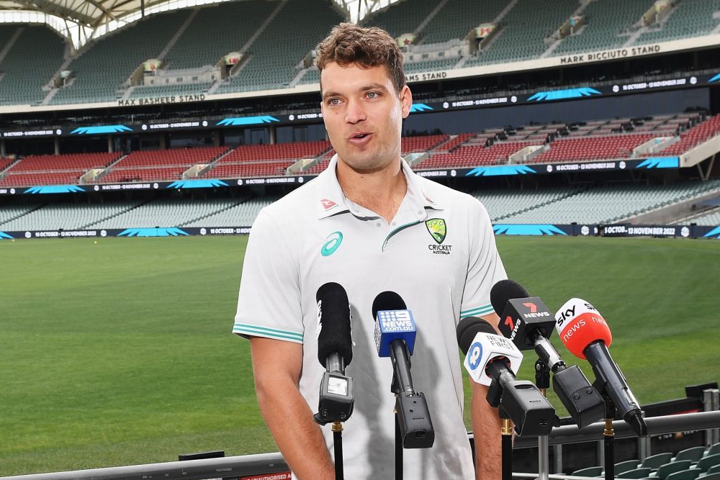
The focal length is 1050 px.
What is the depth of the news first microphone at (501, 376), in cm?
234.4
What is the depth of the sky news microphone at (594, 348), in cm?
232.6
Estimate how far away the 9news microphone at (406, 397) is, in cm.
231.8
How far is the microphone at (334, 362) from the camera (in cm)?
230.9
